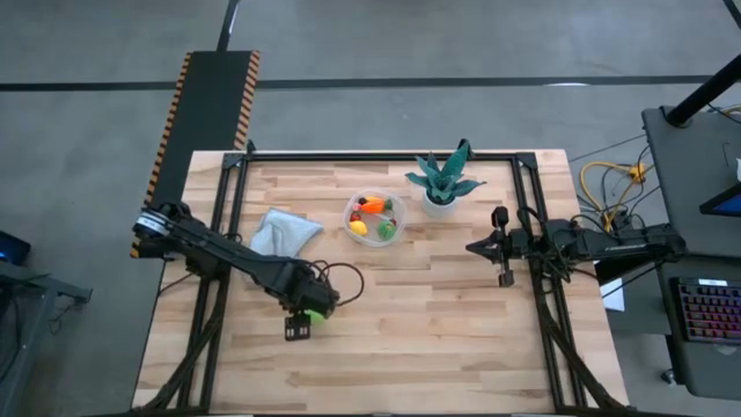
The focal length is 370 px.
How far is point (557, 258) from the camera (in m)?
0.902
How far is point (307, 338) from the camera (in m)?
0.800
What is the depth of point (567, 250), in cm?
81.6
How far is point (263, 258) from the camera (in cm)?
68.8
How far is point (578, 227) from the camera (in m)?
0.770
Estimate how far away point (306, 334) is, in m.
0.799
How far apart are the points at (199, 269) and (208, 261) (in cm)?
2.8
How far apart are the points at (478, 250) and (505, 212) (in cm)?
11.0
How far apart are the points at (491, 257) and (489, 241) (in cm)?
4.5
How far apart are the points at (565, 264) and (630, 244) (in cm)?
14.0
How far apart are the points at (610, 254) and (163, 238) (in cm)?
97.9
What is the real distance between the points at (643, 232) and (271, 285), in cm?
81.9
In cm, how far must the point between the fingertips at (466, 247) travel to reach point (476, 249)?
2.5
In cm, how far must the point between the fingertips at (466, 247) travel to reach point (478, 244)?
3.0
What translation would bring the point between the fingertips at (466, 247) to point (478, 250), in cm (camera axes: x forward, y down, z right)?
-1.5, 0.7, 2.6
